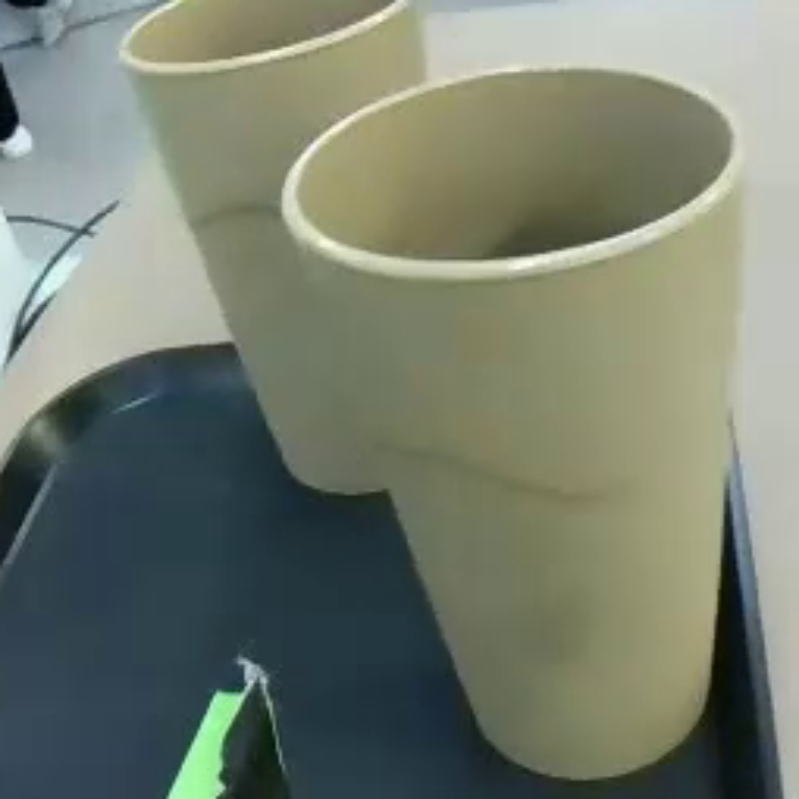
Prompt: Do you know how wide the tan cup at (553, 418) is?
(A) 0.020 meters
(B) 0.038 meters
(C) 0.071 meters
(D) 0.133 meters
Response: C

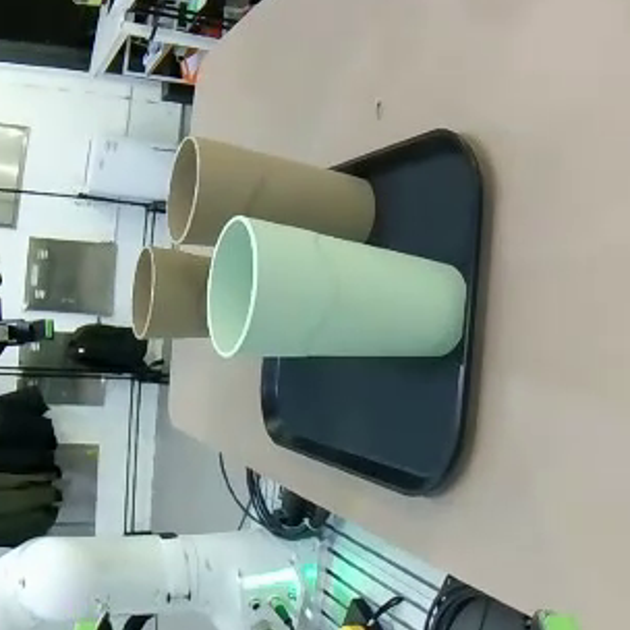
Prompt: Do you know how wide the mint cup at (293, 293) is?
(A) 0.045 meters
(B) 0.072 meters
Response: B

